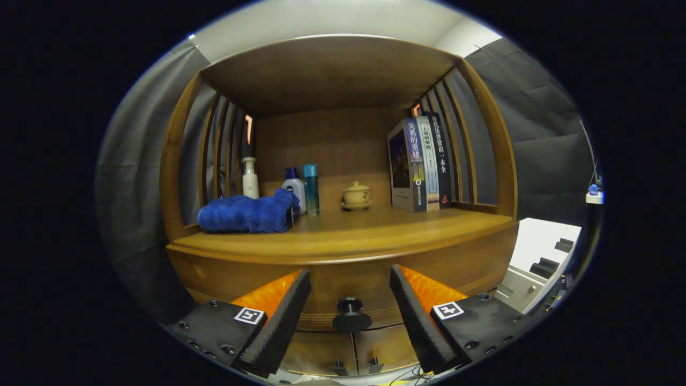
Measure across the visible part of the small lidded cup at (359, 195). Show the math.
Real size ~ 6.7 cm
Opposite edges: (343, 195), (370, 195)
Size in the image = 370 - 343 = 27 px
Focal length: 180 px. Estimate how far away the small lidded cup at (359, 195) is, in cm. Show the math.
Distance = focal length * real size / size in the image = 180 * 6.7 / 27 = 44.7 cm
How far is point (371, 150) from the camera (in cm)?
50.3
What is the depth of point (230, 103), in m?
0.31
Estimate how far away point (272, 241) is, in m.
0.21
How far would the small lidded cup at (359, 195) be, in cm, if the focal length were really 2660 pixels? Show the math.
Distance = focal length * real size / size in the image = 2660 * 6.7 / 27 = 660.1 cm
